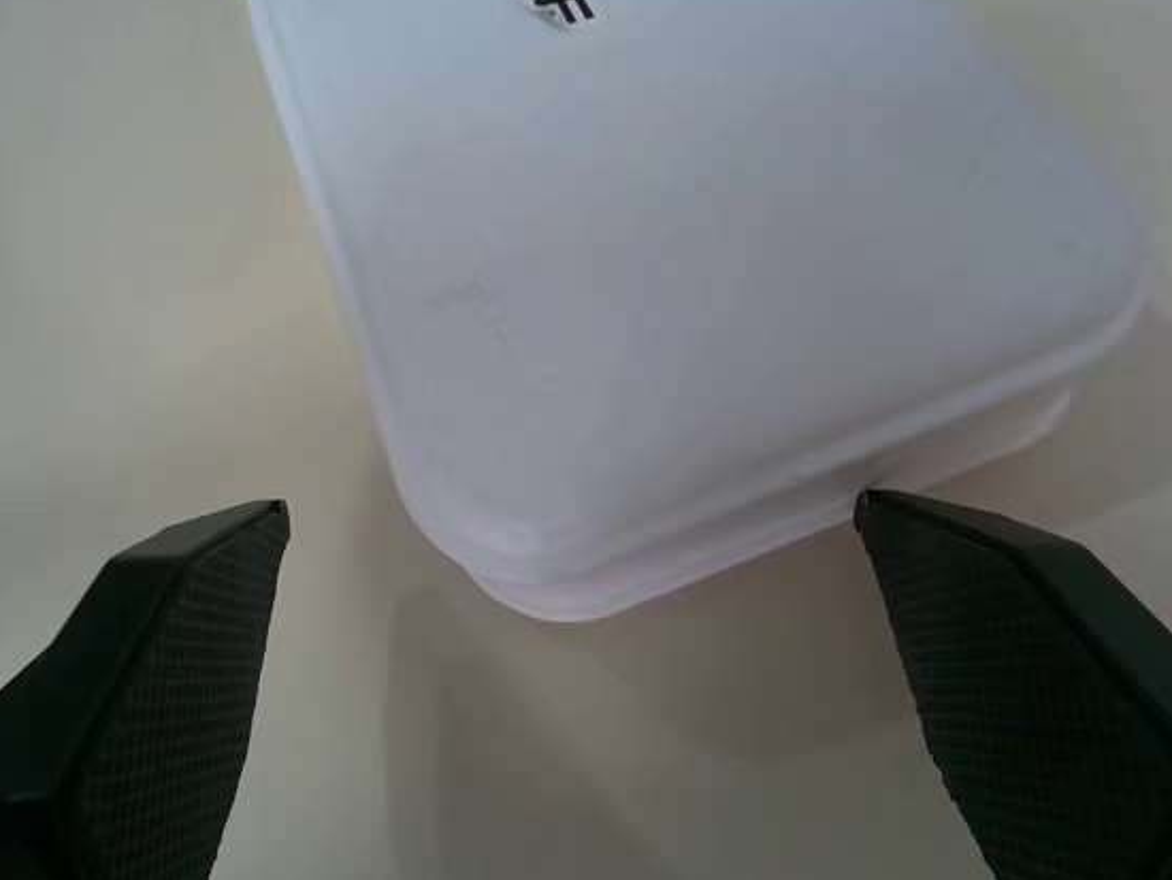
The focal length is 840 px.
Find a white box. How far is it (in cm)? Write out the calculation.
Position in the image: (697, 216)
Endpoints: (344, 300), (1023, 85)
Span in the image = √((1023 - 344)² + (300 - 85)²) = 712 px
Physical span ≈ 8.6 cm
Distance = focal length × physical span / span in the image = 840 × 8.6 / 712 = 10.1 cm
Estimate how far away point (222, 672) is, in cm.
8.0
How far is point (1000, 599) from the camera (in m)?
0.072
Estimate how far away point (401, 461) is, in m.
0.093
